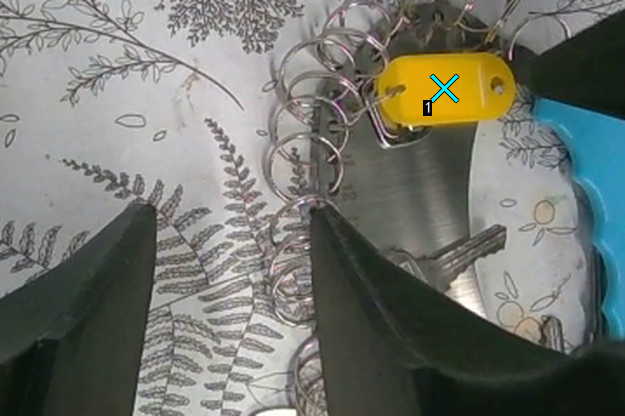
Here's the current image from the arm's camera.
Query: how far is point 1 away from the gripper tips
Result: Roughly 9.7 cm.
